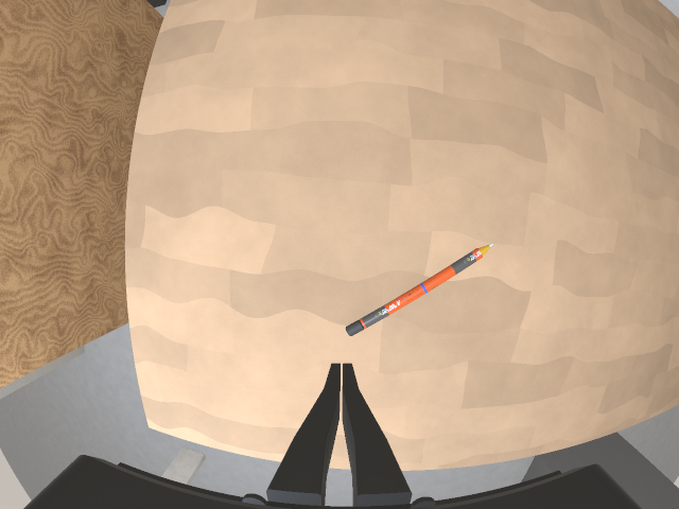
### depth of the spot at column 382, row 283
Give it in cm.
21.7

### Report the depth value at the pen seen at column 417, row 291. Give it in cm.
20.8

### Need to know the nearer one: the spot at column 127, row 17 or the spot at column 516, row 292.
spot at column 516, row 292

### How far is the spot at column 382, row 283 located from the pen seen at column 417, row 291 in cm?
2.6

